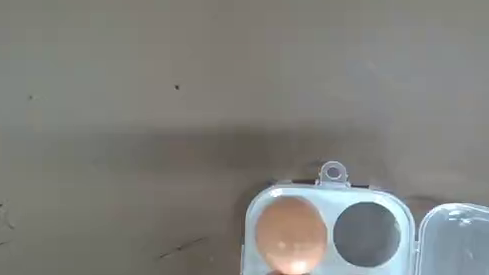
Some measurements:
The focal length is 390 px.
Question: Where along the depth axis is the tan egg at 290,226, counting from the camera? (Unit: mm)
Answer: 220

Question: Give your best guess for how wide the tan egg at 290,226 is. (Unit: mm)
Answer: 40

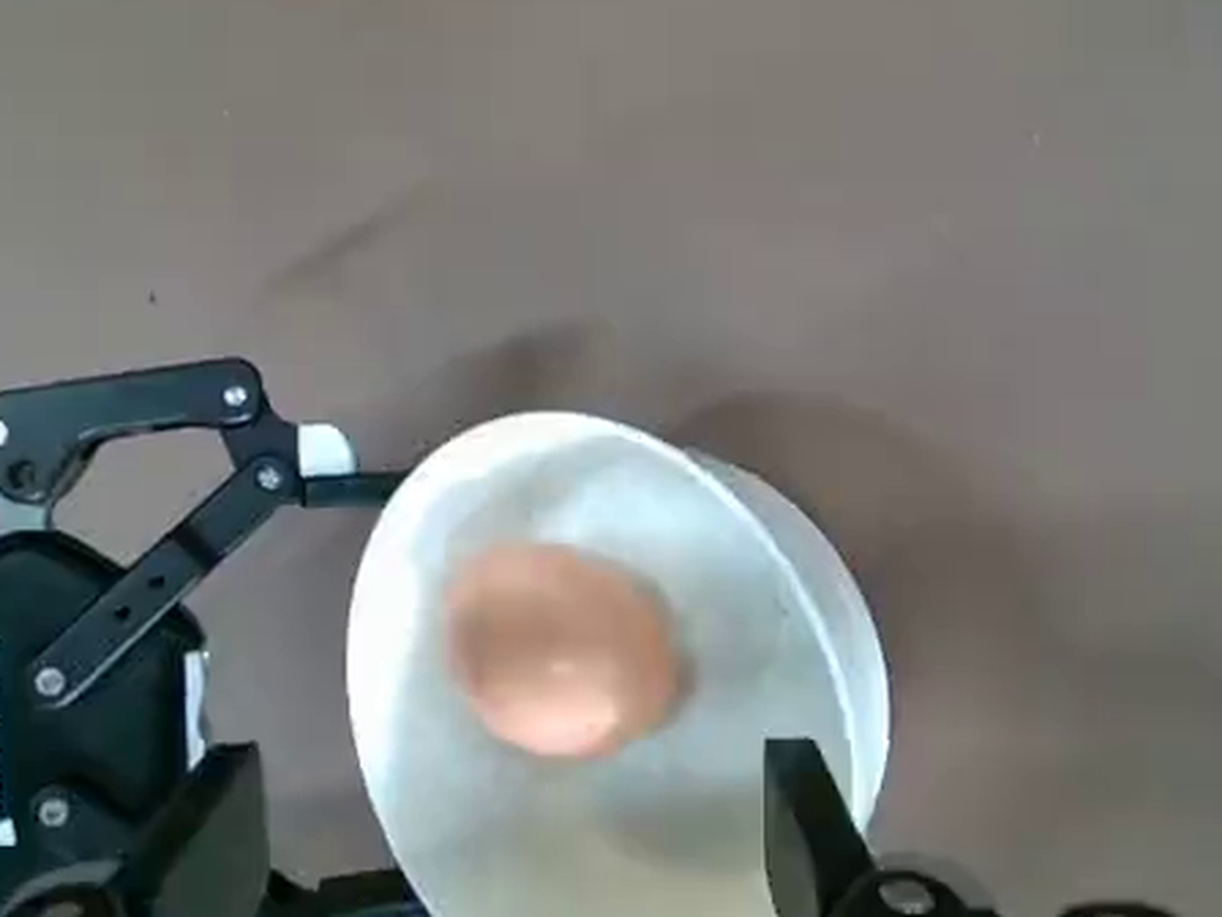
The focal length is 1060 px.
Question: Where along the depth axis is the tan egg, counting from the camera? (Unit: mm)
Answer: 214

